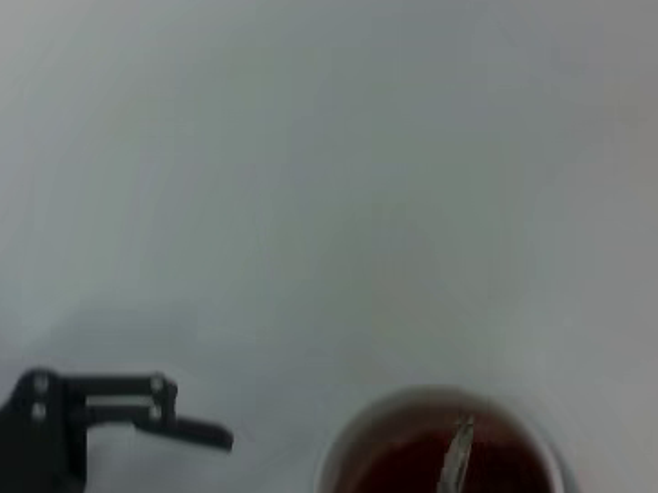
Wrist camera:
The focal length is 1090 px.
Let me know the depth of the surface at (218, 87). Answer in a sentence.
The surface at (218, 87) is at a depth of 529 mm.
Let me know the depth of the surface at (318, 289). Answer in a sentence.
The surface at (318, 289) is at a depth of 471 mm.
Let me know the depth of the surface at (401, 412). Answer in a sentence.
The surface at (401, 412) is at a depth of 397 mm.
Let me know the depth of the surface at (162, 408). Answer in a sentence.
The surface at (162, 408) is at a depth of 362 mm.
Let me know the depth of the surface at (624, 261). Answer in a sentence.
The surface at (624, 261) is at a depth of 451 mm.
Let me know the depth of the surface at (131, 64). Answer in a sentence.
The surface at (131, 64) is at a depth of 546 mm.
